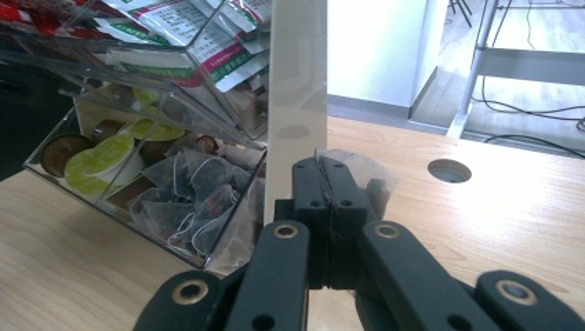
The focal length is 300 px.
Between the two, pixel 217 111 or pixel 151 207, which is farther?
pixel 151 207

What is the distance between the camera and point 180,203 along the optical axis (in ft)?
0.908

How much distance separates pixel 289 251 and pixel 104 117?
36.7cm

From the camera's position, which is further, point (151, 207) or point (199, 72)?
point (151, 207)

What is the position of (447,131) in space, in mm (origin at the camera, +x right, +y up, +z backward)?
(844, 181, -1618)

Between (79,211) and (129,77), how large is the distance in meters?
0.247

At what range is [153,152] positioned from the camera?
291 mm

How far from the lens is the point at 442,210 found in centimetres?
31.9

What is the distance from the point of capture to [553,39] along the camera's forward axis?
7.971ft

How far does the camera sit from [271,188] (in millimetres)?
223

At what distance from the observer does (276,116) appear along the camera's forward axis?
0.672 feet

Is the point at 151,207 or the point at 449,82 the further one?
the point at 449,82

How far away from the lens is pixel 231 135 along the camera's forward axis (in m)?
0.208

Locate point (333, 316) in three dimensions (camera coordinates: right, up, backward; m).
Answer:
(0.032, -0.119, -0.235)

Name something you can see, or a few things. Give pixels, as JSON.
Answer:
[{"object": "see-through tea bag", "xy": [375, 182]}]

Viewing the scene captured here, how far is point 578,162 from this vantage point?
1.210ft

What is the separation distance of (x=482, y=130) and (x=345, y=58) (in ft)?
2.808

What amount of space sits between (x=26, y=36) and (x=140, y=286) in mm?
218
